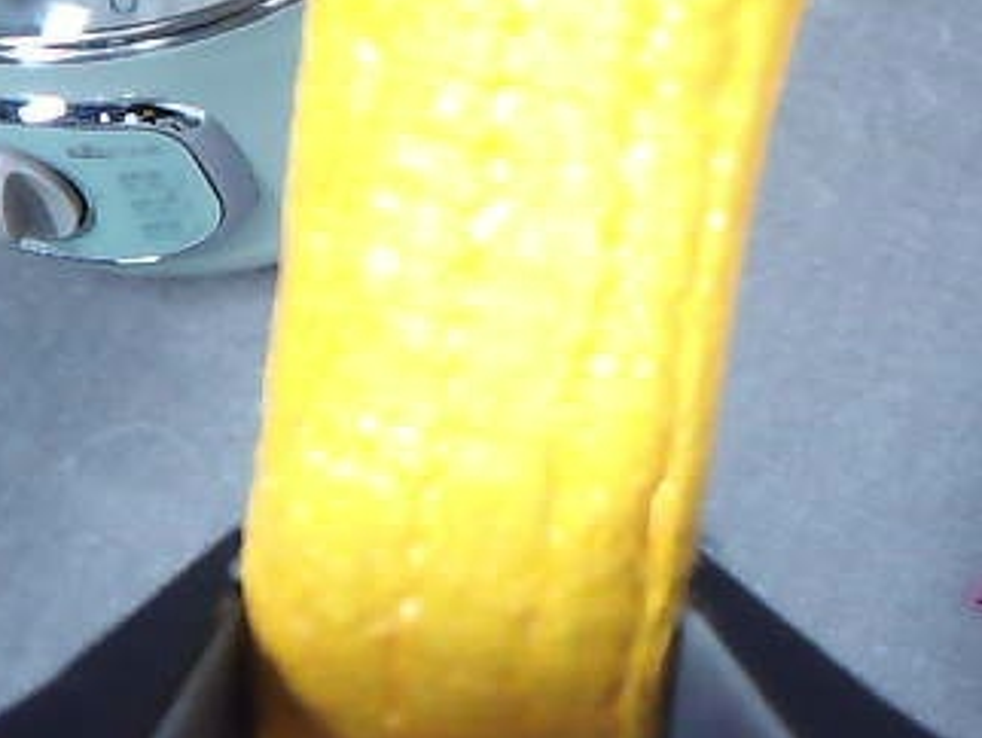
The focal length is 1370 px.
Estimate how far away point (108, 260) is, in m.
0.403
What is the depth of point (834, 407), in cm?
42.9
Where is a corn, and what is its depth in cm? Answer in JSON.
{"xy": [526, 214], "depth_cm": 9.6}
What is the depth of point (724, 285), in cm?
10.0
